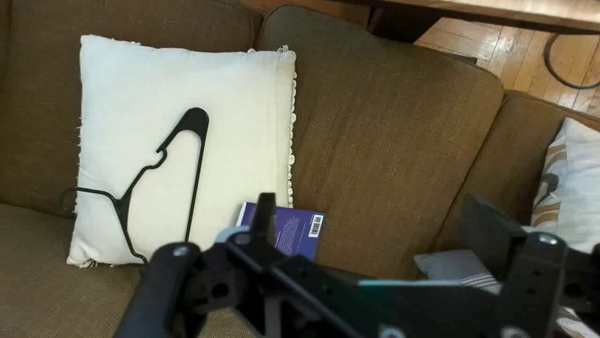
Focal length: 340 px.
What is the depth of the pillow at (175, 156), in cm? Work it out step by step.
Real span ~ 40.5 cm
Opposite edges: (79, 150), (292, 164)
Span in the image = sqrt((292 - 79)**2 + (164 - 150)**2) = 213 px
Distance from the camera = focal length * real span / span in the image = 340 * 40.5 / 213 = 64.6 cm
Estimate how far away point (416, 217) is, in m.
0.77
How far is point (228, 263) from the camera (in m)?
0.11
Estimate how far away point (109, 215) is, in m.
0.64
